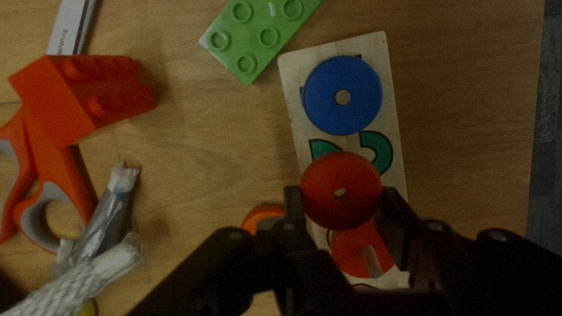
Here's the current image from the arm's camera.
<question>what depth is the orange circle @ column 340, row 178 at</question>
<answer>around 0.160m</answer>
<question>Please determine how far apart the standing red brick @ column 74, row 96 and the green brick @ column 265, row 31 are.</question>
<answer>around 0.085m</answer>
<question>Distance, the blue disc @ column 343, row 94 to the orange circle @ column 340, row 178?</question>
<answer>around 0.043m</answer>
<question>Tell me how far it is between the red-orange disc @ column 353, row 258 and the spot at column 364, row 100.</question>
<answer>around 0.080m</answer>
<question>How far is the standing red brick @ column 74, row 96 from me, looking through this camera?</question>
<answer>around 0.134m</answer>
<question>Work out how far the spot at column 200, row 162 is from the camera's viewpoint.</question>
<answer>around 0.206m</answer>
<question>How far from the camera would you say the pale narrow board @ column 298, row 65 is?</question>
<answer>around 0.185m</answer>
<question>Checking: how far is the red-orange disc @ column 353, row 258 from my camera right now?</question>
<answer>around 0.184m</answer>
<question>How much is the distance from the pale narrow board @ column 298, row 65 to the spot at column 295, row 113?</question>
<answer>around 0.025m</answer>
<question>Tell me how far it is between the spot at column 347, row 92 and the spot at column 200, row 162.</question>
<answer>around 0.092m</answer>
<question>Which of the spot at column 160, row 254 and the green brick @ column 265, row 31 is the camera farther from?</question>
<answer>the spot at column 160, row 254</answer>
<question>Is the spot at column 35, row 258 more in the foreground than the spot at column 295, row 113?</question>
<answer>no</answer>
